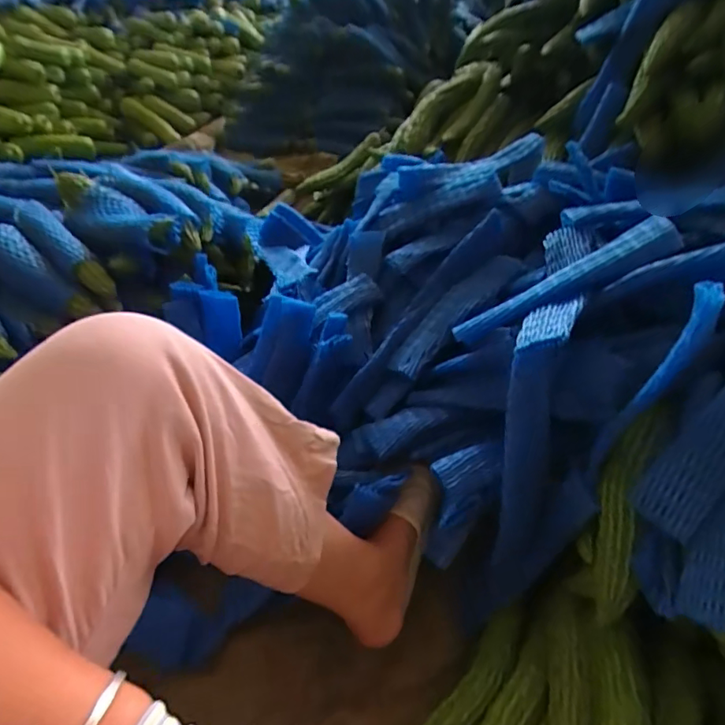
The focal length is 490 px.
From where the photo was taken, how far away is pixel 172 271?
0.732 meters

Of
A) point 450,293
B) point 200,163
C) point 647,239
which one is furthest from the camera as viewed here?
point 200,163

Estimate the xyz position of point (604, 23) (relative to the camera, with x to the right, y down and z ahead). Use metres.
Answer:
(0.404, -0.567, 0.824)

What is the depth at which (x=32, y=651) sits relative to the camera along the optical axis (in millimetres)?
261

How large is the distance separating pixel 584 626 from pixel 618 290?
13.66 inches

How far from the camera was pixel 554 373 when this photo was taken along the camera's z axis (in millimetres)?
504

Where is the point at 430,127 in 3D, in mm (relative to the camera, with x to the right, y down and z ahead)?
(138, -475, 995)

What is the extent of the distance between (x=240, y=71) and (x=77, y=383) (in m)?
1.820

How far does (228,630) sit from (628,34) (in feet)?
3.324

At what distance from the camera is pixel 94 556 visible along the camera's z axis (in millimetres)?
326

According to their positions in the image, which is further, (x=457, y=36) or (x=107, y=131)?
(x=457, y=36)

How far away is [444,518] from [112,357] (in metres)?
0.363

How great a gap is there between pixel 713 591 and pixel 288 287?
634 millimetres

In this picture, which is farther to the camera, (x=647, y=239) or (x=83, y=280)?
(x=83, y=280)

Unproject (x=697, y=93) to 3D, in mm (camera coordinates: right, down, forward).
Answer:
(474, -381, 697)

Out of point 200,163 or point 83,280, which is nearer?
point 83,280

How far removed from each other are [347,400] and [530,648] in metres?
0.348

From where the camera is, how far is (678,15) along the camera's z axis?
0.711 metres

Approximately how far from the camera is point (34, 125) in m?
1.446

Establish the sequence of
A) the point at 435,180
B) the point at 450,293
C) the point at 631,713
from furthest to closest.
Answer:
the point at 435,180 > the point at 450,293 > the point at 631,713

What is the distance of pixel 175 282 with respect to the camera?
0.717 m

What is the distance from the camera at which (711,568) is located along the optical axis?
396 millimetres

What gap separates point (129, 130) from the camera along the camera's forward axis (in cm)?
162.8
